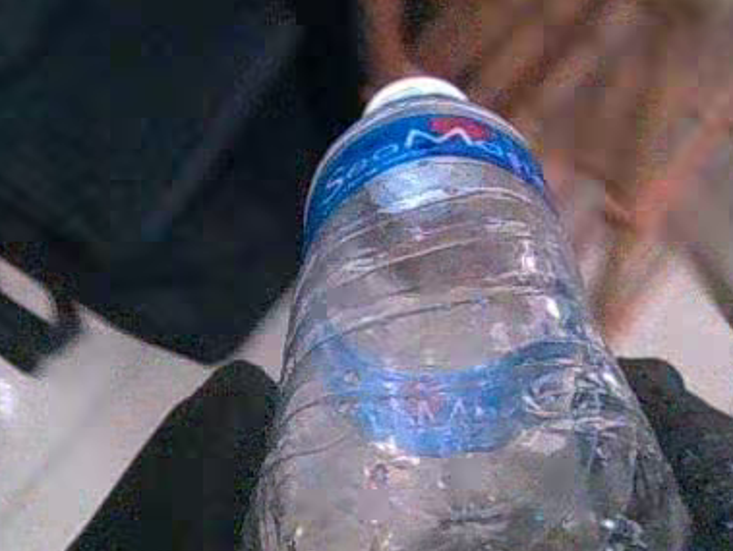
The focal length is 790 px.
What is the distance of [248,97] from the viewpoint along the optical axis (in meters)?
0.620

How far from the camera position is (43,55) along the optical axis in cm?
59.5

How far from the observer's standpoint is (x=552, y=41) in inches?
20.51

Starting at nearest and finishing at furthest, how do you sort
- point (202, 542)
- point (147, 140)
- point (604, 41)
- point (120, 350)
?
point (202, 542) → point (604, 41) → point (147, 140) → point (120, 350)

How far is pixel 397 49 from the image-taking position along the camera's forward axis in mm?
586

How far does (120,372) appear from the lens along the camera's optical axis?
72.6 cm

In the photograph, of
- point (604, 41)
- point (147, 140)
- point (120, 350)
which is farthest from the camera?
point (120, 350)

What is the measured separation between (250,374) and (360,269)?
0.020 meters

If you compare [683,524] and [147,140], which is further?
[147,140]

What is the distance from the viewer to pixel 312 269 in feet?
0.369

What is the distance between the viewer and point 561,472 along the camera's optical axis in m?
0.067

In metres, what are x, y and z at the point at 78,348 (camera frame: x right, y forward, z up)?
(-0.278, 0.744, -0.071)

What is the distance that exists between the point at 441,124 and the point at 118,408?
65.2 centimetres

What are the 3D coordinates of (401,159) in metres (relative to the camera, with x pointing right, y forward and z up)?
(0.005, 0.116, 0.017)

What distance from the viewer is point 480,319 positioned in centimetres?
8.4

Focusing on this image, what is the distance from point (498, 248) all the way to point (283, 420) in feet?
0.116

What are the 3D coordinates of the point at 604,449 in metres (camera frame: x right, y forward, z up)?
(0.021, 0.069, -0.016)

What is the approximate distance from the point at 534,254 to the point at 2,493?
71.7 cm

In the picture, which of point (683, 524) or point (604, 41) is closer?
point (683, 524)

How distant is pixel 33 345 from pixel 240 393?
0.740 metres

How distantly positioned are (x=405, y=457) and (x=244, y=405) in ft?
0.076

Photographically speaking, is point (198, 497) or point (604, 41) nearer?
point (198, 497)

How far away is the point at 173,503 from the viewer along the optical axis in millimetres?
70
